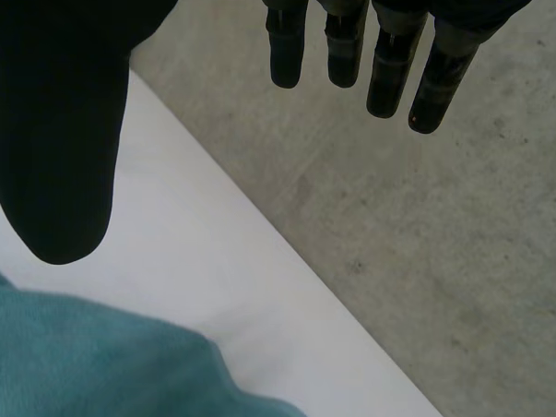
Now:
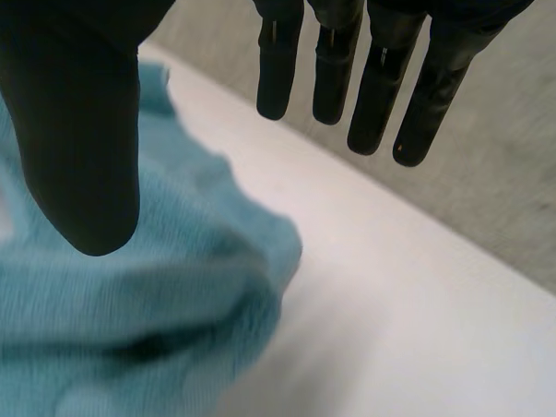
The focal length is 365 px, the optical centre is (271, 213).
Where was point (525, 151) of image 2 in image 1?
[450, 290]
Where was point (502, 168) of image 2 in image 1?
[428, 298]
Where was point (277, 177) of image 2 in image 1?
[225, 263]
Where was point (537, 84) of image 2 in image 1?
[470, 237]
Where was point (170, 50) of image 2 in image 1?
[157, 90]
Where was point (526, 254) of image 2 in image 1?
[433, 379]
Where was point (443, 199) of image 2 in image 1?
[373, 310]
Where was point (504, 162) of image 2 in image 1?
[431, 294]
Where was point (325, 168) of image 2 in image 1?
[274, 255]
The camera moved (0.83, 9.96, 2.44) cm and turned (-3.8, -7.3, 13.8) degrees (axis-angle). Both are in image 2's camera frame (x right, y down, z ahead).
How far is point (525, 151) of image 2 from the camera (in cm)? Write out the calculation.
Match in image 1: (450, 290)
Lens distortion: small
Without the rotation = (450, 290) rotated by (3.8, 7.3, -13.8) degrees = (521, 217)
Disparity in y = 217 - 151 = 66 px
Pixels from centre = 217 - 213 = 4 px
Depth = (focal length * move down - pixels from centre * move ahead) / disparity = (365 * 9.96 - 4 * 2.44) / 66 = (3635.4 - 9.76) / 66 = 3625.64 / 66 = 54.9 cm
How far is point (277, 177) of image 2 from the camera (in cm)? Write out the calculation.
Match in image 1: (225, 263)
Lens distortion: small
Without the rotation = (225, 263) rotated by (3.8, 7.3, -13.8) degrees = (282, 242)
Disparity in y = 242 - 177 = 65 px
Pixels from centre = 242 - 213 = 29 px
Depth = (focal length * move down - pixels from centre * move ahead) / disparity = (365 * 9.96 - 29 * 2.44) / 65 = (3635.4 - 70.76) / 65 = 3564.64 / 65 = 54.8 cm
